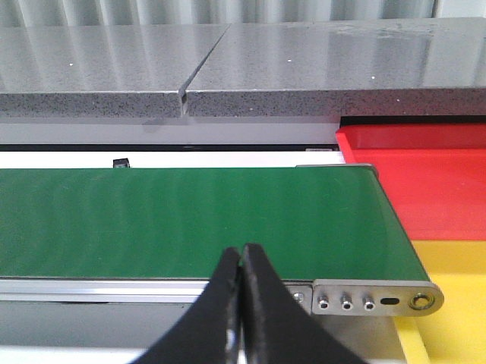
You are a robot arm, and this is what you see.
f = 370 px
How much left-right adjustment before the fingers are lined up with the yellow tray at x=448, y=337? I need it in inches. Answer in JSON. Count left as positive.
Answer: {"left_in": -5.9}
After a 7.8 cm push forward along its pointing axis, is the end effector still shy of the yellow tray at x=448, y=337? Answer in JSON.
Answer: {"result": true}
